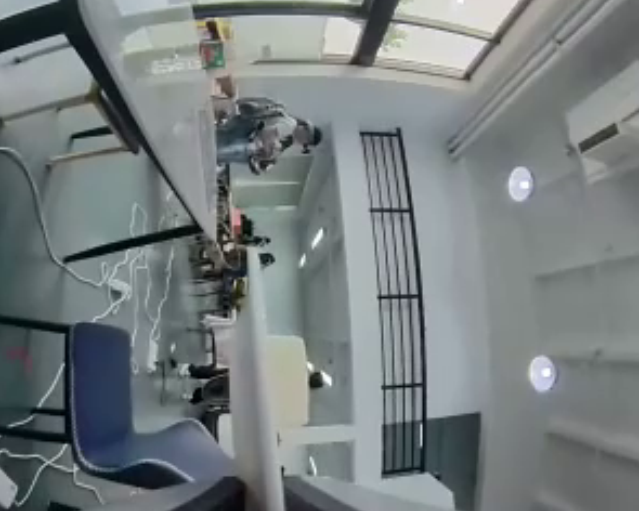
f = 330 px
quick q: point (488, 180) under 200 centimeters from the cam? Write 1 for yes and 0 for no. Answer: 0
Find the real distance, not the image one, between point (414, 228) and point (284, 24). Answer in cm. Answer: About 352.1 centimeters apart.
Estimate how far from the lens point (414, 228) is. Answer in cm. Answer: Approximately 545.3 centimeters.
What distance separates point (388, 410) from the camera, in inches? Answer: That's 186.5 inches.
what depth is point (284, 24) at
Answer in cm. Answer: The depth is 393.8 centimeters.
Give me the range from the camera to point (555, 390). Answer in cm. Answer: Roughly 411.2 centimeters from the viewpoint.
